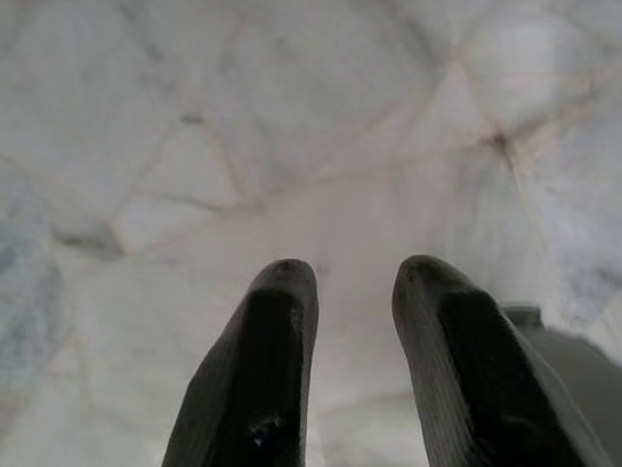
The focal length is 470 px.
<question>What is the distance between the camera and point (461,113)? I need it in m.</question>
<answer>0.687 metres</answer>
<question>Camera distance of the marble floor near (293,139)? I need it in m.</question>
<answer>0.708 metres</answer>
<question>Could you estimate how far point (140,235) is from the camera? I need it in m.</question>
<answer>0.724 metres</answer>
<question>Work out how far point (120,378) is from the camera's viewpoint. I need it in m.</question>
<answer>0.695 metres</answer>
